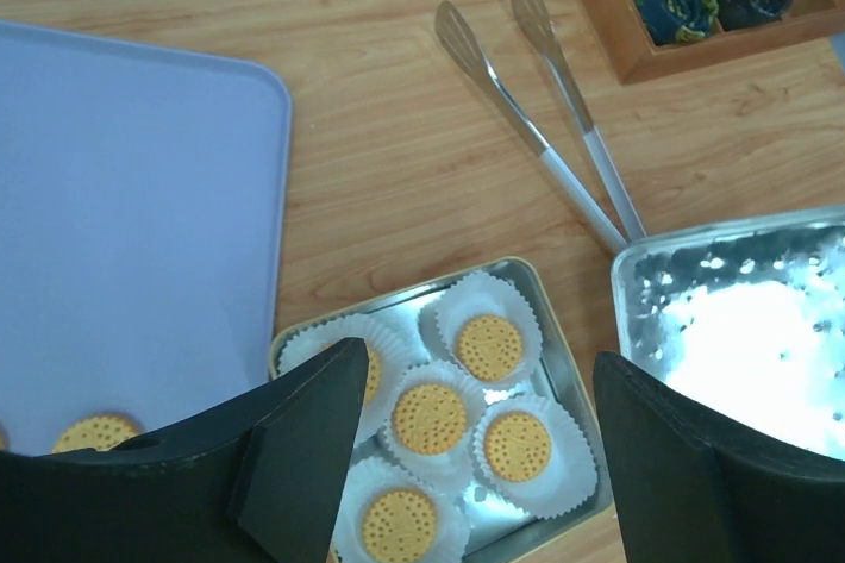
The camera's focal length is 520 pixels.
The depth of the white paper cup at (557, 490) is 359 millimetres.
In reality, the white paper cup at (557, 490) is 78 millimetres wide.
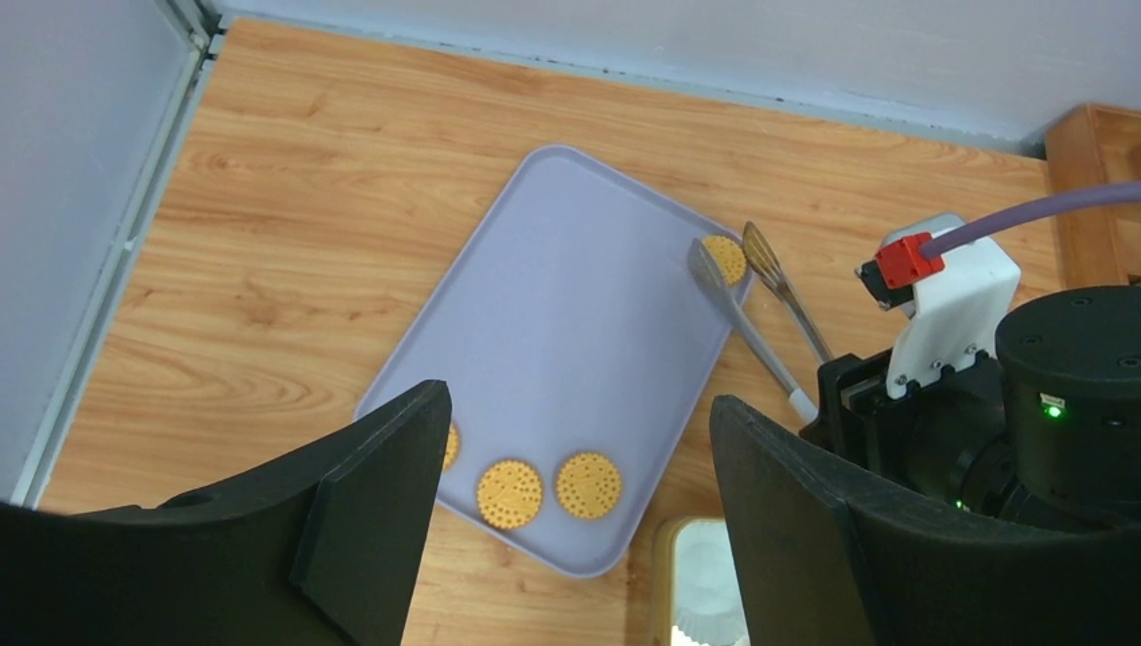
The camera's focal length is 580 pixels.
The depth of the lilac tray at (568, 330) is 467 millimetres.
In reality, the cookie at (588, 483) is 47 millimetres wide.
